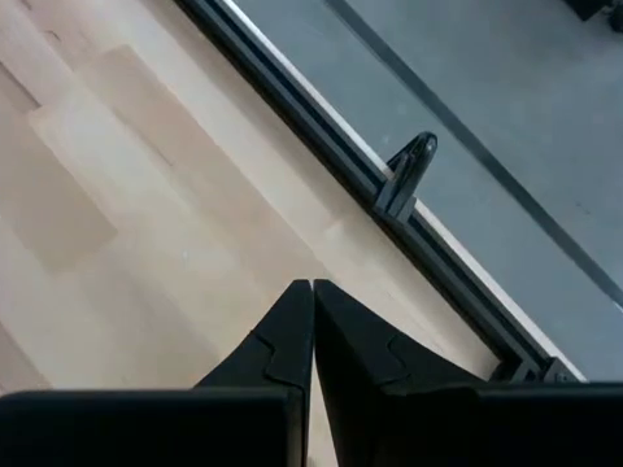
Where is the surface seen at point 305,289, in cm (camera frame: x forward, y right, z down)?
(10.0, -0.2, 1.3)

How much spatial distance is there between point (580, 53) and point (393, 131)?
118.9 cm

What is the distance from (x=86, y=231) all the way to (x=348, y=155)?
17.7 centimetres

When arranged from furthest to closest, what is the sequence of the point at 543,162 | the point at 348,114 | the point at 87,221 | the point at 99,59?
the point at 543,162
the point at 348,114
the point at 99,59
the point at 87,221

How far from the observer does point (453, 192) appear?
1.469m

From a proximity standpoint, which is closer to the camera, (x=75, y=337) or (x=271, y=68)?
(x=75, y=337)

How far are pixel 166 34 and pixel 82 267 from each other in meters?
0.180

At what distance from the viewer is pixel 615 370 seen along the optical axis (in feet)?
4.715

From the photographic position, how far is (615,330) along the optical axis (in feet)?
4.925

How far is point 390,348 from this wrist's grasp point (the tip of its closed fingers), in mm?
40

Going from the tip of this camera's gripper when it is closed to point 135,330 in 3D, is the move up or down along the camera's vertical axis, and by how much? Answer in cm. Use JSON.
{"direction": "down", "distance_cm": 3.6}

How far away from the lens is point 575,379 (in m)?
0.295

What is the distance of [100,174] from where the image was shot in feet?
0.821

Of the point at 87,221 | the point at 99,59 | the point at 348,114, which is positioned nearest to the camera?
the point at 87,221

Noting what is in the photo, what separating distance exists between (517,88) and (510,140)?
0.276 metres

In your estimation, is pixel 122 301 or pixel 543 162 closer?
pixel 122 301

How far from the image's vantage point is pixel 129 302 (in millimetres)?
232

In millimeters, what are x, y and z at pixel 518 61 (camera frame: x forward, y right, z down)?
(1846, 869, -725)

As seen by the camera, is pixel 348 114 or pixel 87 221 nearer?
pixel 87 221

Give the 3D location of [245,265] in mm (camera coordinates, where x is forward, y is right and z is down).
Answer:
(264, -41, 20)

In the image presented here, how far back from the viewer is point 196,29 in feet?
1.017

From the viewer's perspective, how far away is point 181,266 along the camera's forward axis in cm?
24.9

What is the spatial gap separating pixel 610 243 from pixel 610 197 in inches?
8.19

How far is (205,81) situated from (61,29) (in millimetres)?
101

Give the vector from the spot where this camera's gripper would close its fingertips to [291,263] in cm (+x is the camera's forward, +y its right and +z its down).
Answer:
(16.4, -1.6, 0.1)

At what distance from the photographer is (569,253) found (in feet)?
5.099

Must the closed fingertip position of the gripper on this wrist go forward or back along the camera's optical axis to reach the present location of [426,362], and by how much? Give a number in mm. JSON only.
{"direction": "back", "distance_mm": 44}
